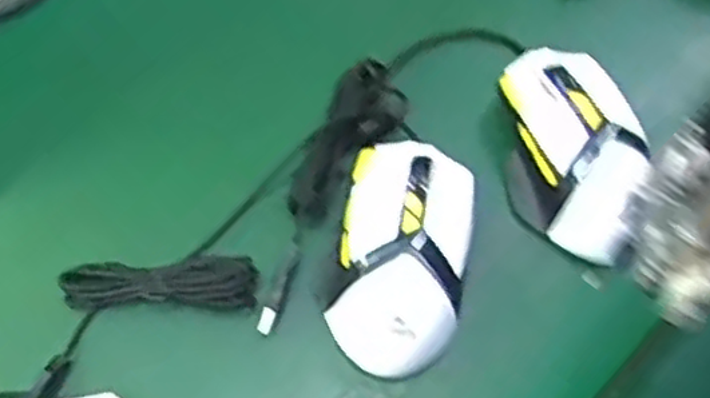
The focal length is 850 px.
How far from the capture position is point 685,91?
475mm

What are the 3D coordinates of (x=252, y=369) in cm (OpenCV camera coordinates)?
(-5.1, 8.5, 42.3)

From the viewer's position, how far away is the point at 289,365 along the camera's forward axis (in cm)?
42.3

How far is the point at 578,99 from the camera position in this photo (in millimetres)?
448

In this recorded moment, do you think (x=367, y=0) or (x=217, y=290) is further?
(x=367, y=0)

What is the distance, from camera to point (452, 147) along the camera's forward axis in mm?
470

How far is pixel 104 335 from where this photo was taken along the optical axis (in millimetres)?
429

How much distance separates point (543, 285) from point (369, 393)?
0.355ft

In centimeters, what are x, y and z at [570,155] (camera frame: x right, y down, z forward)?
(11.0, -2.2, 43.3)

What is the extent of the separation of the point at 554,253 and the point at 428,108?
0.106 m

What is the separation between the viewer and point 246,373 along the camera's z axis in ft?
1.386

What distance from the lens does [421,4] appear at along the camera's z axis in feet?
2.909

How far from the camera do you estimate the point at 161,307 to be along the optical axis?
1.417 ft

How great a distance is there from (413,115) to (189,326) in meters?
0.168

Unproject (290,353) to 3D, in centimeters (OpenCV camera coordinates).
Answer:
(-3.2, 7.7, 42.4)

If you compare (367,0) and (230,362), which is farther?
(367,0)

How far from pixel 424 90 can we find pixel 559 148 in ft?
0.281

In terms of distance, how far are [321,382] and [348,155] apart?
0.413 ft

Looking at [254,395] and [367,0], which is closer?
[254,395]

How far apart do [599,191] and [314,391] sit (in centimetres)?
18.0

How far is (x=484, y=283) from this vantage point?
44.2cm
